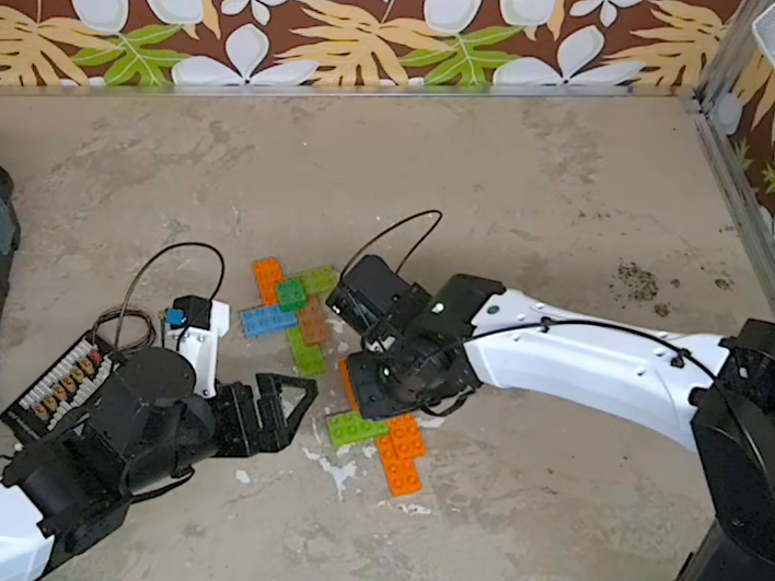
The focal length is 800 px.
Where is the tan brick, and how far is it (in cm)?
(314, 333), 95.5 cm
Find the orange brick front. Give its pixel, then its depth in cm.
(268, 272), 101.1 cm
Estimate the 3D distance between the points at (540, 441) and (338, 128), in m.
0.52
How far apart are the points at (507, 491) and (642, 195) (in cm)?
48.3
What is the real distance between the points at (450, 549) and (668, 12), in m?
0.81
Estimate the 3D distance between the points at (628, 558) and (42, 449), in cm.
60.1
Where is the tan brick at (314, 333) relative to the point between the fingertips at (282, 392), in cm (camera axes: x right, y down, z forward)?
3.7, -2.7, 15.7
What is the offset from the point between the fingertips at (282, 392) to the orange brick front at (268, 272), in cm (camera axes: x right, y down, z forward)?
-1.9, -9.2, 21.3
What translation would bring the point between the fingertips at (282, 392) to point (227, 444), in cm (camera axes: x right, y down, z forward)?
-4.9, 2.3, -8.6
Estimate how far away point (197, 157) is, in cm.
115.6
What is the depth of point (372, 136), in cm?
119.2
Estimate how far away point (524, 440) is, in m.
0.91
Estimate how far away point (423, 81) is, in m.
1.27
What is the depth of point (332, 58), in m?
1.23
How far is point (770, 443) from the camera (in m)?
0.46
